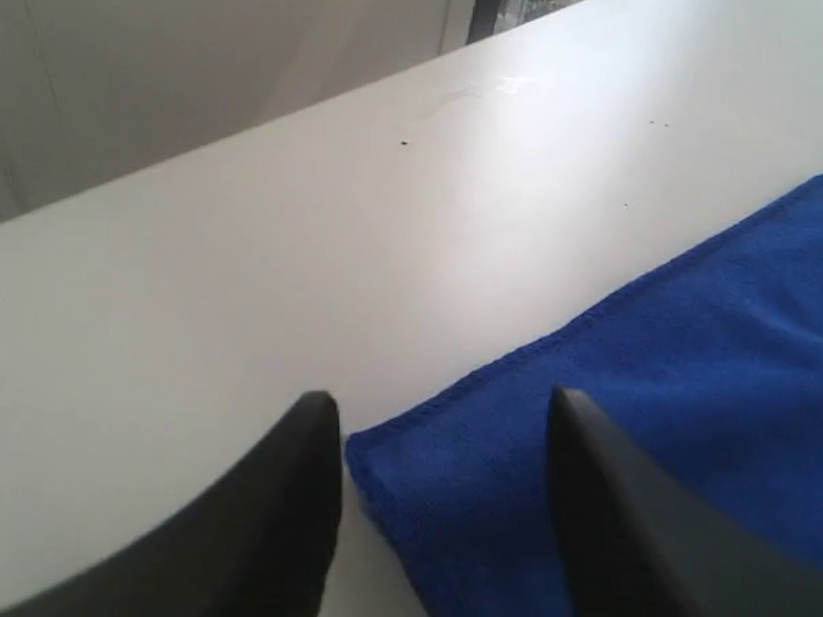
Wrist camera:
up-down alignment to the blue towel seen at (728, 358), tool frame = 0.039 metres down
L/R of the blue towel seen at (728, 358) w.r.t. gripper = right
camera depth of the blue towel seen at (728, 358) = 0.228 metres
